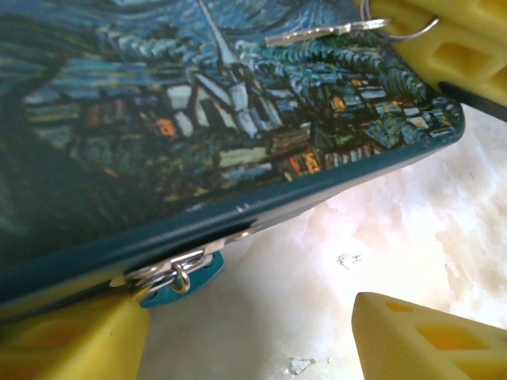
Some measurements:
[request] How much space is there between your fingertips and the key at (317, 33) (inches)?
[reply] 3.0 in
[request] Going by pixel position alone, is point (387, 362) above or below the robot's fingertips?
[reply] below
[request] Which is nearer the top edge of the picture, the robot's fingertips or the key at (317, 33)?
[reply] the key at (317, 33)
